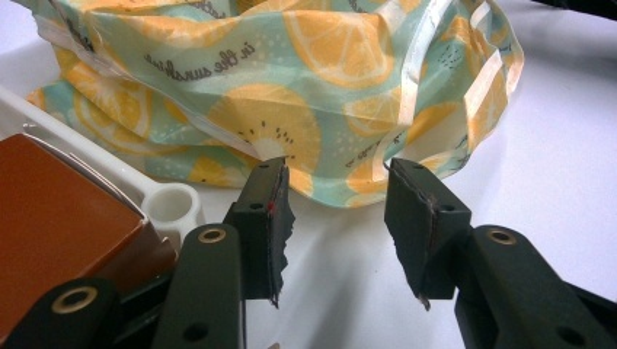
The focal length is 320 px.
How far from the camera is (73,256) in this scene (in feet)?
0.18

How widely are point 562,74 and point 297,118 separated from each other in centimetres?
24.0

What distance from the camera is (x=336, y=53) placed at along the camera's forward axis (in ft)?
0.32

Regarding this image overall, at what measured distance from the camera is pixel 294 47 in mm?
92

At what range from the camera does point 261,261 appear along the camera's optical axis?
7.2 cm

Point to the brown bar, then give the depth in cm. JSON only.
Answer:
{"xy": [58, 211], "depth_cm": 6.0}

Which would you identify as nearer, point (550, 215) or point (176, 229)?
point (176, 229)

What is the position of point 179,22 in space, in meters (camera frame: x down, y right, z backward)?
(-0.040, -0.034, -0.082)

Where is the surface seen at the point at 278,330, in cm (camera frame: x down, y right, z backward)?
(5.3, -1.0, -10.7)

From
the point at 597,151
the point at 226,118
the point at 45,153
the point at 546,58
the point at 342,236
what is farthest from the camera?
the point at 546,58

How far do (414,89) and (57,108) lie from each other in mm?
130

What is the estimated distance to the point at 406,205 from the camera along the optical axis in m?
0.08

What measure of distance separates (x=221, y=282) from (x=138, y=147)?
0.08 meters

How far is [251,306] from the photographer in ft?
0.37

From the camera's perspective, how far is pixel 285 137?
0.10m

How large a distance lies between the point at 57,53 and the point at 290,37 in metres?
0.07

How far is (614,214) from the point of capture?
15.1 cm

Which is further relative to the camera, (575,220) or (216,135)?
(575,220)

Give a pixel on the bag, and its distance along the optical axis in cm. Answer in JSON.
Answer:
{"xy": [291, 87], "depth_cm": 9.4}
